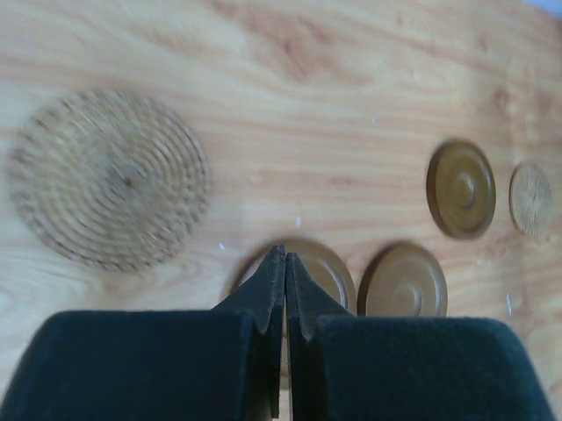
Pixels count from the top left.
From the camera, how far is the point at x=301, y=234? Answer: 271 mm
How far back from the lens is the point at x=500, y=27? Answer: 436 mm
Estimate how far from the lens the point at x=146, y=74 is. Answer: 217 mm
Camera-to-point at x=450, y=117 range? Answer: 376 mm
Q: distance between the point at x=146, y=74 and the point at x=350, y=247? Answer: 203 mm
